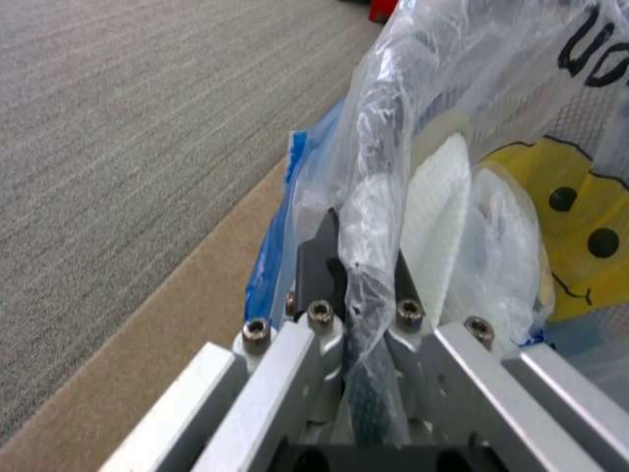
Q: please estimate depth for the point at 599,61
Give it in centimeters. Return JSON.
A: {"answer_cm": 14.2}
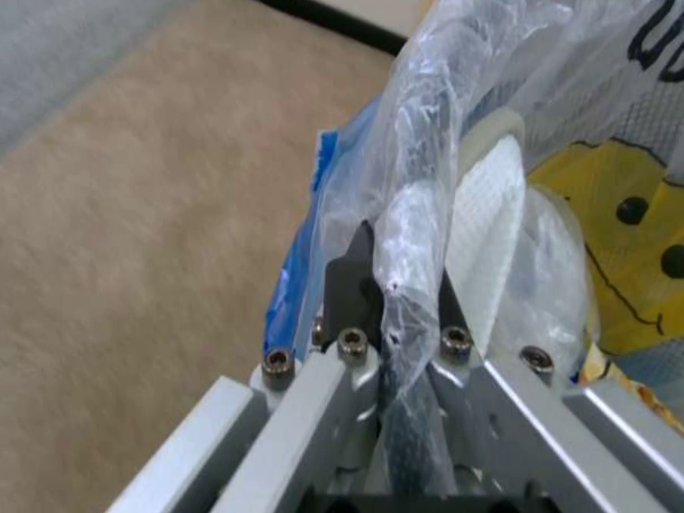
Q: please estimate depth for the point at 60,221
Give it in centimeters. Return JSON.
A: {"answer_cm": 46.8}
